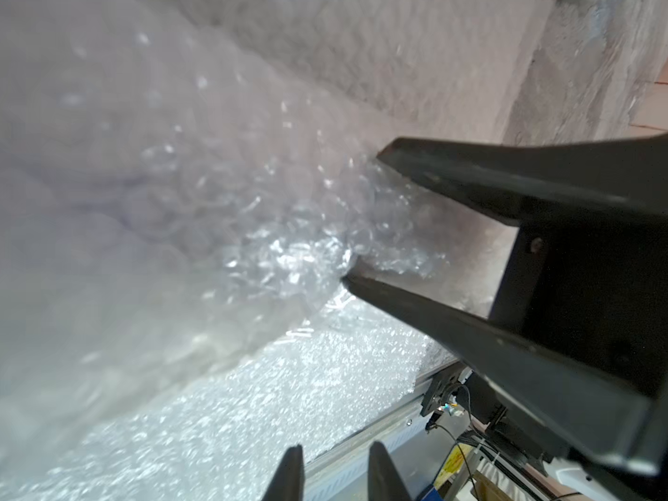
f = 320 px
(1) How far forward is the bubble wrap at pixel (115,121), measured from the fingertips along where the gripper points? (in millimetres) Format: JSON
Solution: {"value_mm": 33}
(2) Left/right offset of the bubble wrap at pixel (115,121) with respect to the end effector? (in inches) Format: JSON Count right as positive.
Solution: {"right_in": -2.4}
